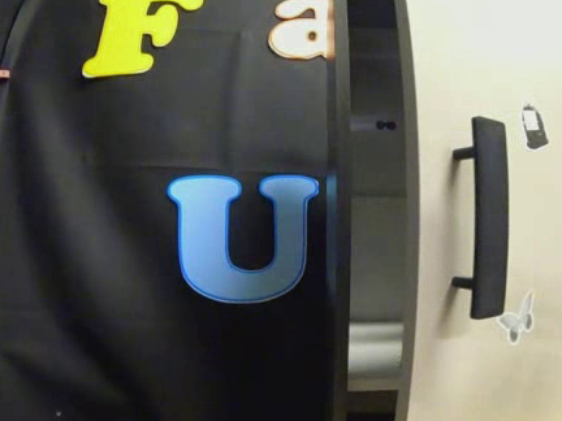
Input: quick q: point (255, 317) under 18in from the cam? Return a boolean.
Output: False
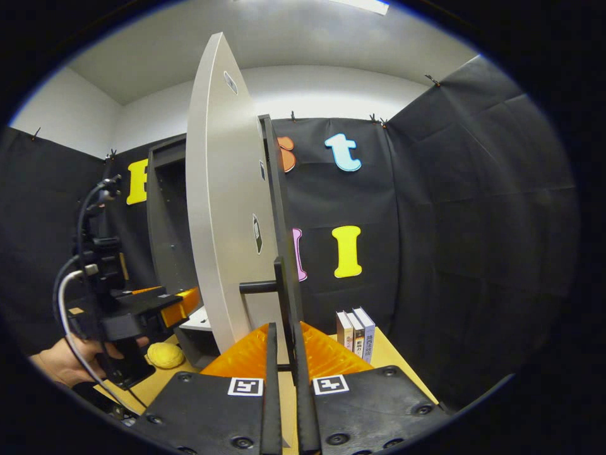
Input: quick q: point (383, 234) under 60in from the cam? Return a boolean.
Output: True
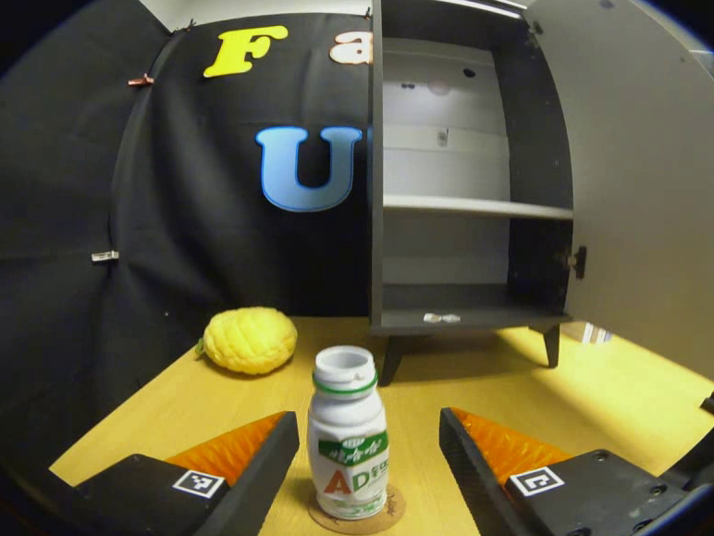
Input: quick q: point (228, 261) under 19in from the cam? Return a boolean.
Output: False
